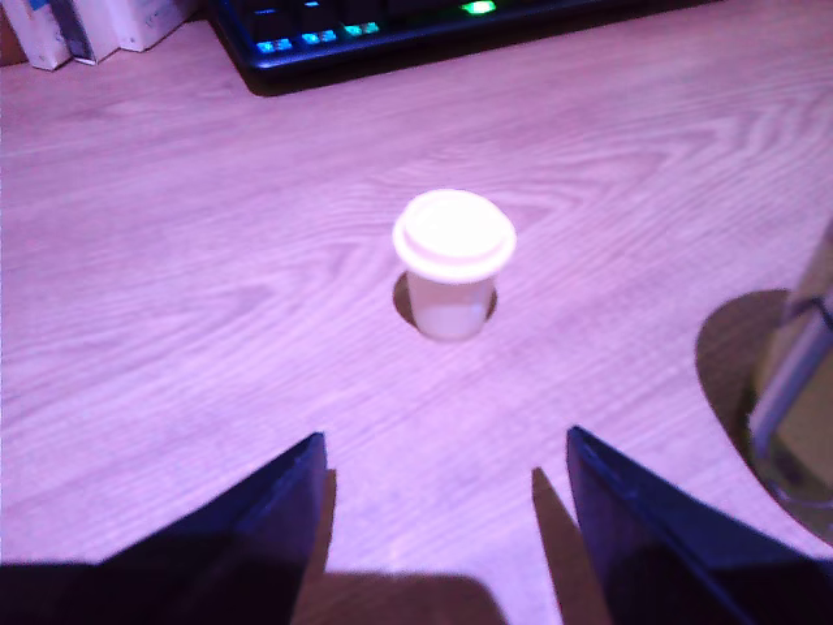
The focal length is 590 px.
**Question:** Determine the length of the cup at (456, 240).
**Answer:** ~48mm

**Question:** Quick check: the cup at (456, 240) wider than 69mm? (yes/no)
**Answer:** no

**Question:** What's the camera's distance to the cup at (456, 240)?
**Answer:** ~169mm

